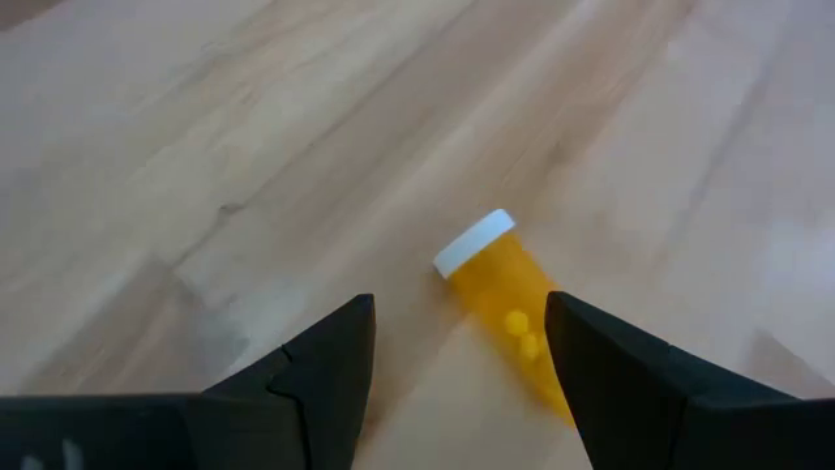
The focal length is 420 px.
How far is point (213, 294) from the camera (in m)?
0.122
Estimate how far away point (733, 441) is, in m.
0.050
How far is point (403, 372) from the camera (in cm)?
12.2
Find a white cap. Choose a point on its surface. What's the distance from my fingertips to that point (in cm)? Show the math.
Where the fingertips would meet: at (461, 313), depth ≈ 11.0 cm
White cap: at (491, 227), depth ≈ 13.3 cm
Forward = object depth - fingertip depth = 13.3 - 11.0 = 2.3 cm
Right of the fingertips ≈ 1.2 cm
Down from the fingertips ≈ -2.3 cm
Total distance = √(forward² + right² + down²) = √(2.3² + 1.2² + (-2.3)²) = 3.5 cm
